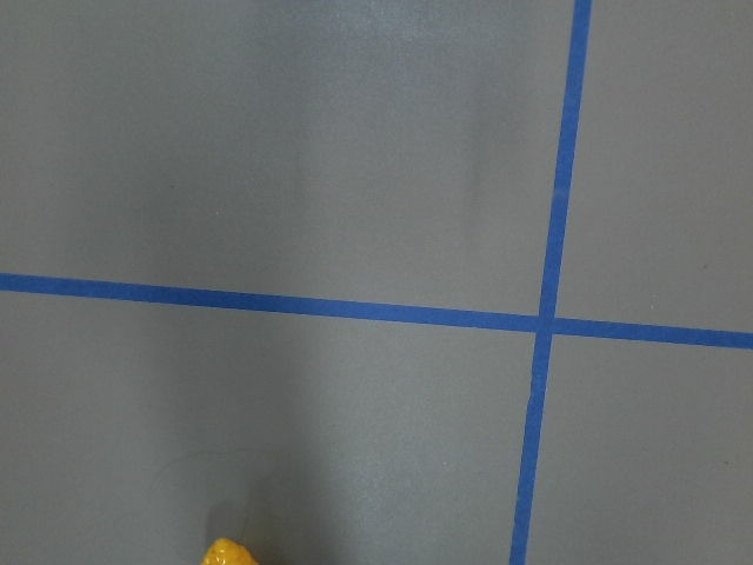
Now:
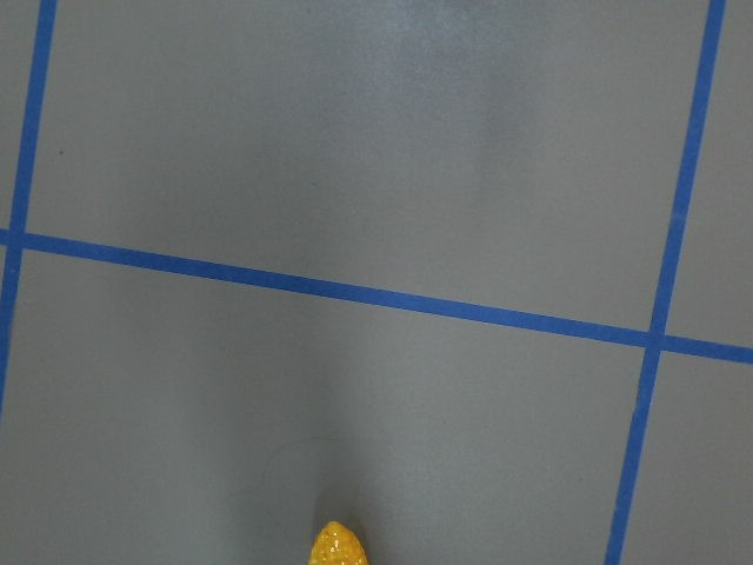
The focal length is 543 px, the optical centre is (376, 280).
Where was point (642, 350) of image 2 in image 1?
[533, 335]
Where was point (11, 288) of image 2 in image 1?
out of view
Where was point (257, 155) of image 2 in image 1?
[107, 159]
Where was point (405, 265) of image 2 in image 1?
[277, 265]
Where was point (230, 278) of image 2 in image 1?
[91, 292]
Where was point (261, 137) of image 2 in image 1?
[110, 138]
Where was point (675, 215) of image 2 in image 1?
[558, 193]
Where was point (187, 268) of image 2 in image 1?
[45, 285]
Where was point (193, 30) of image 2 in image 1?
[24, 27]
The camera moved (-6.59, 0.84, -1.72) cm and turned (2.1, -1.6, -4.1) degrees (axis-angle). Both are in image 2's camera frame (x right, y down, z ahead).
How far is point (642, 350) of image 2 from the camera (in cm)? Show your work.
Same point in image 1: (533, 335)
Lens distortion: small
With the camera's turn undone = (533, 335) rotated by (-2.1, 1.6, 4.1) degrees = (545, 368)
Shift in x = 545 - 642 = -97 px
Pixels from centre = 545 - 376 = 169 px
Depth = (focal length * move right - pixels from centre * move ahead) / shift = (543 * (-6.59) - 169 * (-1.72)) / (-97) = (-3578.37 - (-290.68)) / (-97) = -3287.69 / (-97) = 33.9 cm
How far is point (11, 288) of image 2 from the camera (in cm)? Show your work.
Same point in image 1: out of view, so can't triangulate
Depth ~ 33.5 cm
